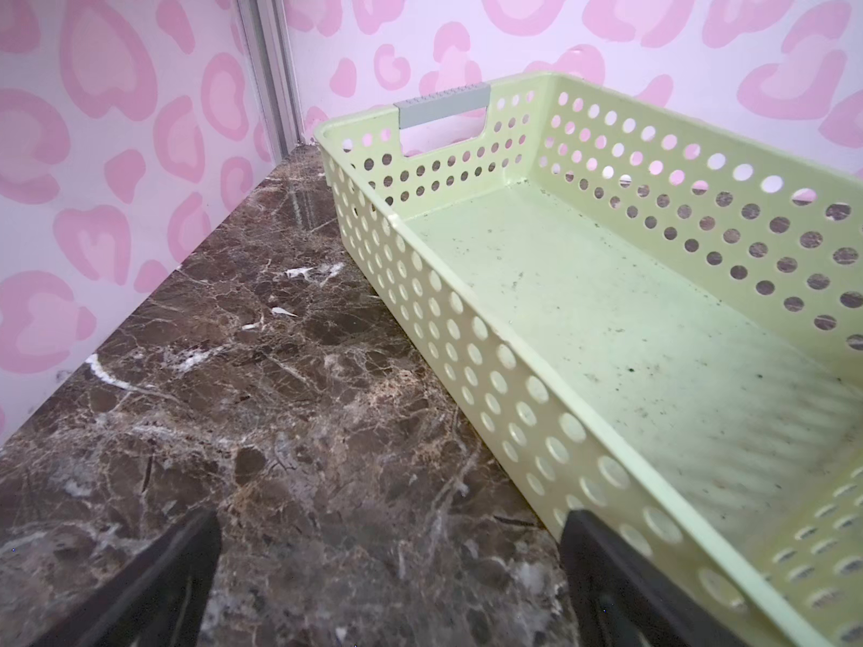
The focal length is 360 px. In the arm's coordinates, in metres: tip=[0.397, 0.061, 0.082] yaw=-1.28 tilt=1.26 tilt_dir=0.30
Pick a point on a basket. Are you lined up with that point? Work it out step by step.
Basket: pixel (650, 290)
Spot straight below the gripper: (395, 591)
Error right in the picture ≈ 0.178 m
Error up in the picture ≈ 0.160 m
Picture right, in the arm's axes = (cos(yaw), sin(yaw)) = (cos(-1.28), sin(-1.28)) = (0.287, -0.958)
Picture up, in the arm's axes = (-sin(yaw), cos(yaw)) = (0.958, 0.287)
Move = error right * picture right + error up * picture up = 0.178 * (0.287, -0.958) + 0.160 * (0.958, 0.287) = (0.204, -0.125) m
New position = tip + move = (0.397, 0.061) + (0.204, -0.125) = (0.601, -0.064) m
Distance to move = sqrt(0.204^2 + (-0.125)^2) = 0.239 m
Lined up (within 0.02 m)? 0.239 >= 0.02, so no
